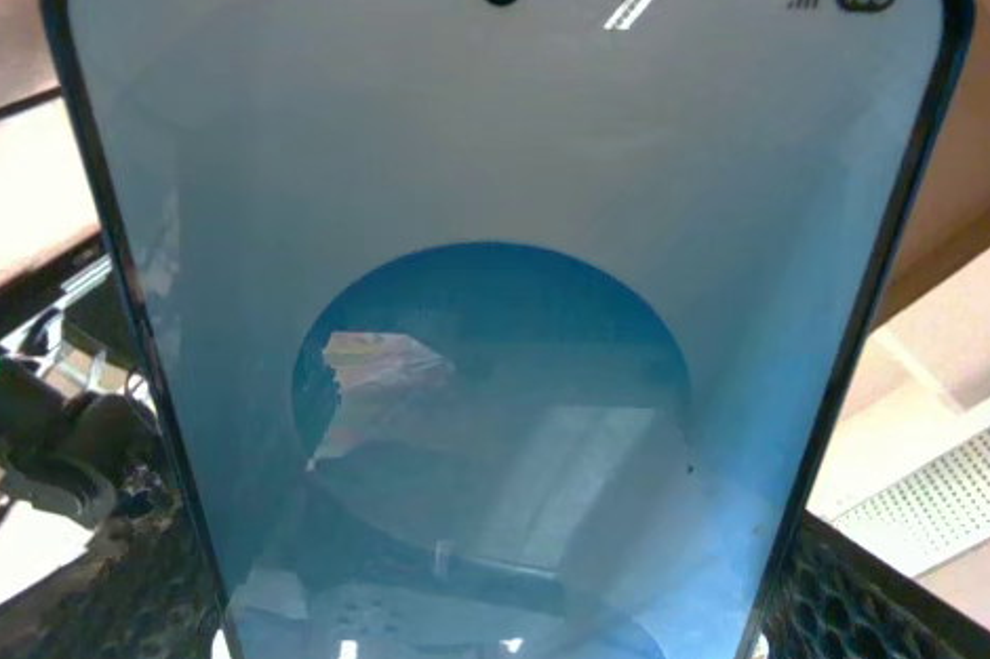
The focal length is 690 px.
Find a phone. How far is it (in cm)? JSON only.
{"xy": [506, 156], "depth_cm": 6.2}
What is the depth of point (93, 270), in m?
0.584
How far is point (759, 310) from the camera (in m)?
0.069
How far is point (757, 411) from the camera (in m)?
0.075
